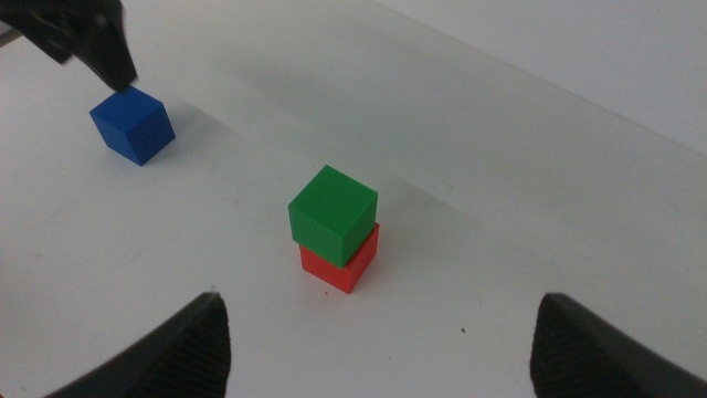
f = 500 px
> How long is a straight line from the fingertips to the green cube located at x=333, y=208, in centimeters? Use a full sentence.
The gap from the gripper tips to the green cube located at x=333, y=208 is around 25.8 cm.
> Would a 10 cm advance of the TCP along its approach vector fall short of the small bright-red cube located at x=339, y=276? True or false?
True.
> So is the small deep-blue cube located at x=130, y=119 left of the fingers, or right of them? Use a full sentence.
To line up with the small deep-blue cube located at x=130, y=119, the gripper must shift left.
